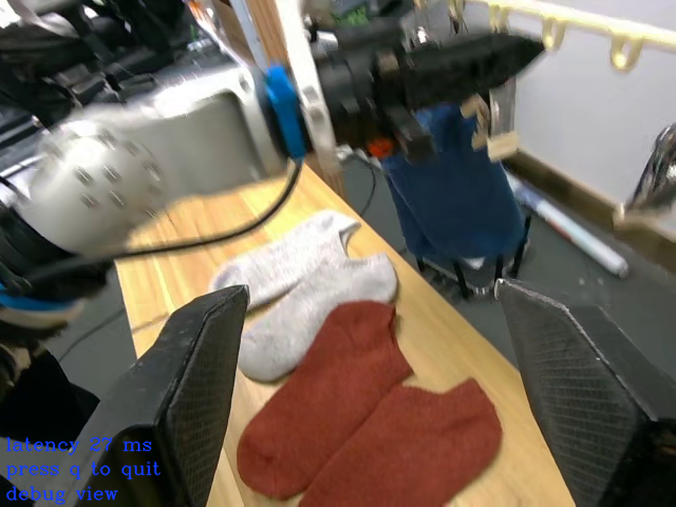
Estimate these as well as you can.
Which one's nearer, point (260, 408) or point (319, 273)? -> Pretty sure it's point (260, 408).
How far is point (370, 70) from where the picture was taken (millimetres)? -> About 196 mm from the camera.
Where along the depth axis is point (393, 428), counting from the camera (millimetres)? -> Depth: 334 mm.
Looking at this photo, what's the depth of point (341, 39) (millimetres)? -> It's about 201 mm away.
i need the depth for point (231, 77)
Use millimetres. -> 187 mm, roughly.
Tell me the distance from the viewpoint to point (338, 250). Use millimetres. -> 465 mm, roughly.
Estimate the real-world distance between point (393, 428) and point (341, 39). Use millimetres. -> About 283 mm.
